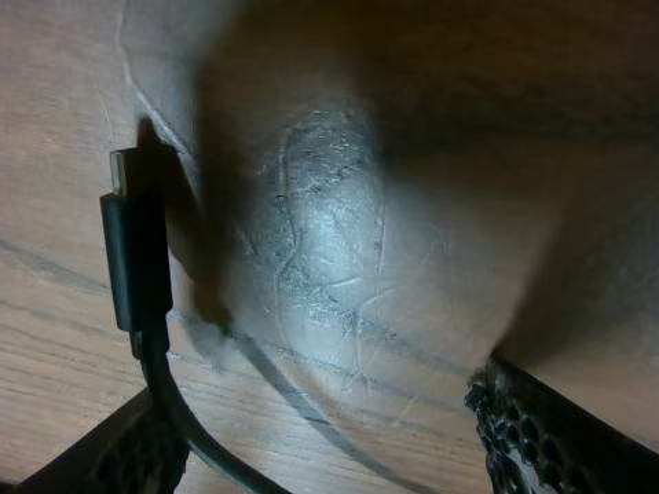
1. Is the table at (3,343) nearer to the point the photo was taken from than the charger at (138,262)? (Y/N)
N.
